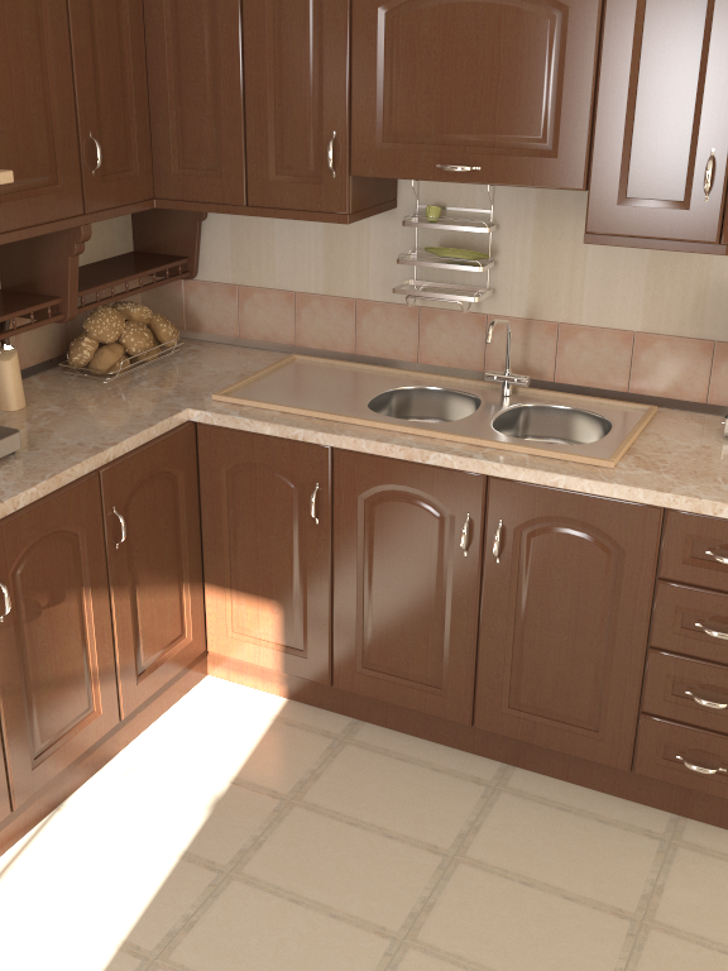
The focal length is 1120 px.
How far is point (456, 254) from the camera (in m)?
2.969
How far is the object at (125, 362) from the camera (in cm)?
330.3
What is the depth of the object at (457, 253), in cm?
299.3
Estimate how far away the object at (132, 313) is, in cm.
331.9
